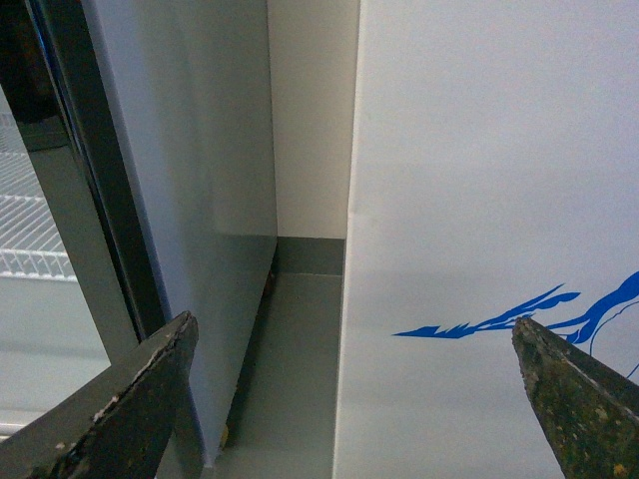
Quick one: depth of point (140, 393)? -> 7.3 cm
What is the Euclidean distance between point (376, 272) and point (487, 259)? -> 6.9 cm
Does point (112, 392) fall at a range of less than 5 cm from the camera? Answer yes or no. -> no
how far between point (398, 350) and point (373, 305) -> 4.8 cm
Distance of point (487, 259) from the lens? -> 24.7 cm
